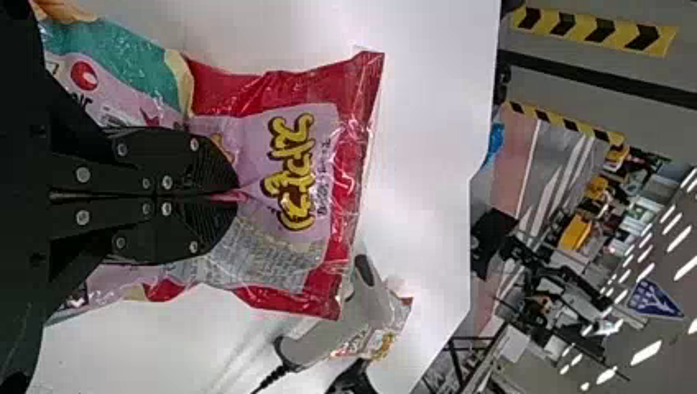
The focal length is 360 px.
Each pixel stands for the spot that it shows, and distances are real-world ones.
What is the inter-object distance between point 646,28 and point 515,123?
130.2 cm

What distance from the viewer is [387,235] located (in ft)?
1.73

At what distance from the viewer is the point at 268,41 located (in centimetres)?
24.5

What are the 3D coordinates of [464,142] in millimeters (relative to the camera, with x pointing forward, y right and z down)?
(566, 184, -85)

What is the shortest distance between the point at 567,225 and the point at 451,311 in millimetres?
8857

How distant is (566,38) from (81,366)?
248.8 centimetres

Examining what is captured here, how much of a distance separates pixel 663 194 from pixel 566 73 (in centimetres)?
1142.0

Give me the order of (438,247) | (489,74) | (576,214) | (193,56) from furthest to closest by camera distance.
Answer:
(576,214)
(438,247)
(489,74)
(193,56)

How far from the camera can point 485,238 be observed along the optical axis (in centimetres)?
346.8

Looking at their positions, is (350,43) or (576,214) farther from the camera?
(576,214)

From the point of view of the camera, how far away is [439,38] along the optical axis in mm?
387

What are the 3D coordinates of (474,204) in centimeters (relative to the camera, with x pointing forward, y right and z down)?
(324.6, 114.4, 8.3)

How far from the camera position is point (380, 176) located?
432 millimetres

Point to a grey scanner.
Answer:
(346, 324)

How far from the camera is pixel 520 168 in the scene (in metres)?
3.90

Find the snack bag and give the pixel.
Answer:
(288,176)

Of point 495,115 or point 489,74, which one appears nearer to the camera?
point 489,74

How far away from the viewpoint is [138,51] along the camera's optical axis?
193 millimetres

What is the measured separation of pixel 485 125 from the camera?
594 mm
